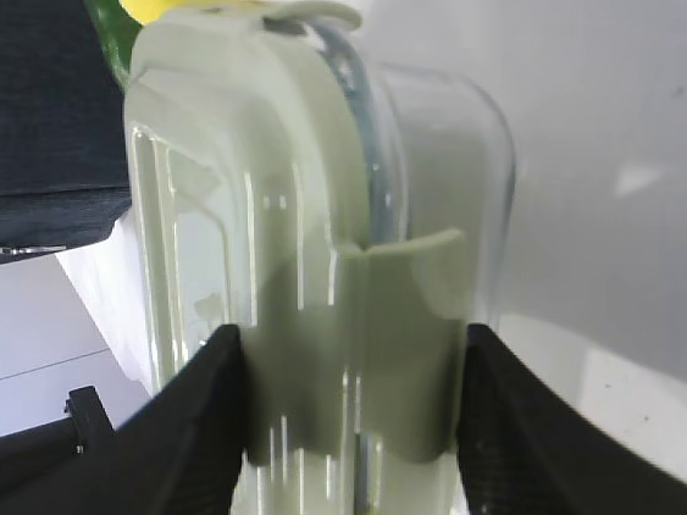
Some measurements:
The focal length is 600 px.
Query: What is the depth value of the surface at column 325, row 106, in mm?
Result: That's 83 millimetres.
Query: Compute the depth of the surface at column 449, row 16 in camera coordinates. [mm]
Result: 130 millimetres, roughly.
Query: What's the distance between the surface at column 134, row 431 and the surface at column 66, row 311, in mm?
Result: Just about 1755 millimetres.
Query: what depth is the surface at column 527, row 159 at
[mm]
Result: It's roughly 120 millimetres from the lens.
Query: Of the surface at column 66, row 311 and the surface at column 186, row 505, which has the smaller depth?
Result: It's the surface at column 186, row 505.
